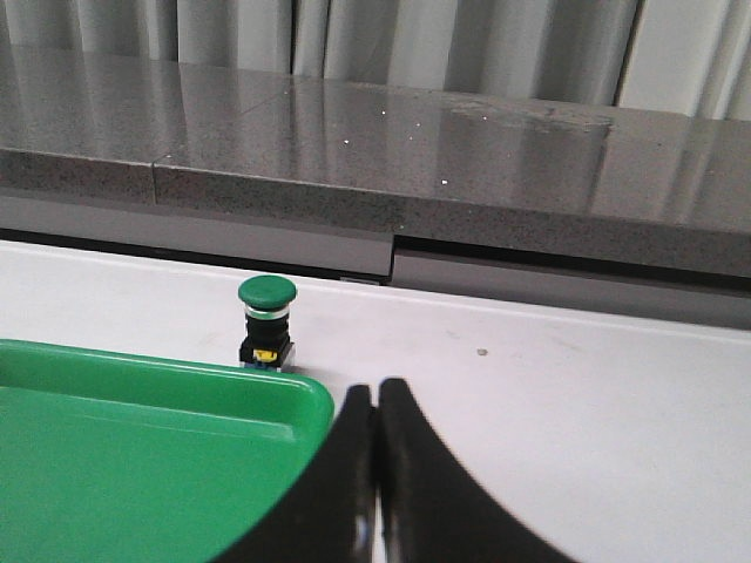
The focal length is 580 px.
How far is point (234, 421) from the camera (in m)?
0.37
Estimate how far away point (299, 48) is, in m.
1.00
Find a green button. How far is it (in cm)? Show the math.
Location: (262, 292)
Endpoints: (238, 292), (296, 292)
Apparent span = 296 - 238 = 58 px
Real span: about 3.7 cm
Depth = focal length * real span / apparent span = 580 * 3.7 / 58 = 37.0 cm
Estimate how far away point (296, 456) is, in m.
0.35
